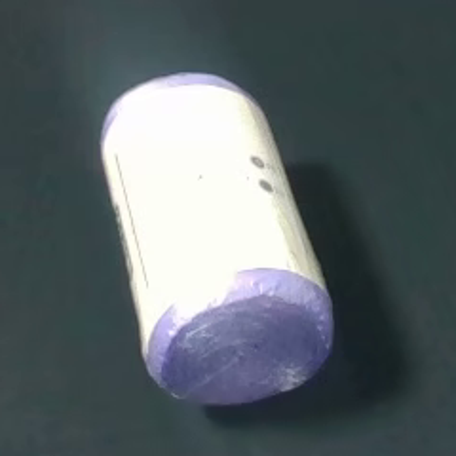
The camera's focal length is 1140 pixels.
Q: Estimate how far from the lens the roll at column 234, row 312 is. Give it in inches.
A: approximately 14.8 inches
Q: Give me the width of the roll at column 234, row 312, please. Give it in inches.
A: approximately 2.5 inches
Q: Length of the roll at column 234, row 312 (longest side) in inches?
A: approximately 5.1 inches
